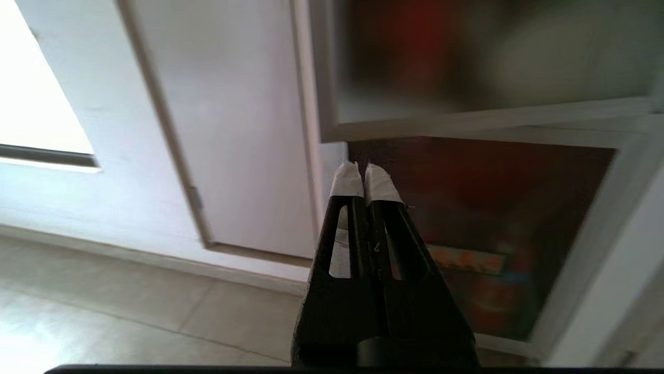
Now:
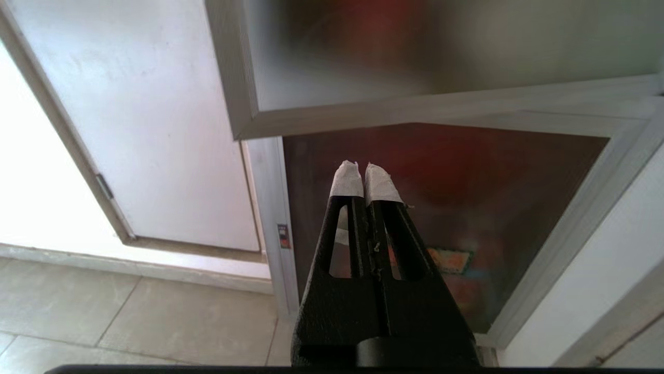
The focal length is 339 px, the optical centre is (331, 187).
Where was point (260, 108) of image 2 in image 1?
[339, 121]
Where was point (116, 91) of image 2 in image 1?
[217, 120]
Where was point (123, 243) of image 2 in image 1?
[204, 247]
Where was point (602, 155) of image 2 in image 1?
[613, 164]
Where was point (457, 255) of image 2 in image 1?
[493, 258]
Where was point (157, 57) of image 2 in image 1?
[251, 94]
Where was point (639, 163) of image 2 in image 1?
[648, 171]
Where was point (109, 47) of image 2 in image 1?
[217, 87]
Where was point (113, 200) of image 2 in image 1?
[201, 210]
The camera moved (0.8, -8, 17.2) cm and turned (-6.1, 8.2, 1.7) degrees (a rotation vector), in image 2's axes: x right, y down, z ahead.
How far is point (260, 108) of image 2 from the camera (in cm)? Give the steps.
Match in image 1: (339, 121)
Lens distortion: small
Without the rotation = (339, 121) rotated by (6.1, -8.2, -1.7) degrees = (287, 82)
Disparity in x = 287 - 260 = 27 px
Pixels from centre = 287 - 331 = -44 px
Depth = (focal length · move right - pixels from centre · move ahead) / disparity = (339 · 0.8 - (-44) · 17.2) / 27 = (271.2 - (-756.8)) / 27 = 1028 / 27 = 38.1 cm
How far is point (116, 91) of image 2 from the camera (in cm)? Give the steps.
Match in image 1: (217, 120)
Lens distortion: small
Without the rotation = (217, 120) rotated by (6.1, -8.2, -1.7) degrees = (153, 80)
Disparity in x = 153 - 116 = 37 px
Pixels from centre = 153 - 331 = -178 px
Depth = (focal length · move right - pixels from centre · move ahead) / disparity = (339 · 0.8 - (-178) · 17.2) / 37 = (271.2 - (-3061.6)) / 37 = 3332.8 / 37 = 90.1 cm
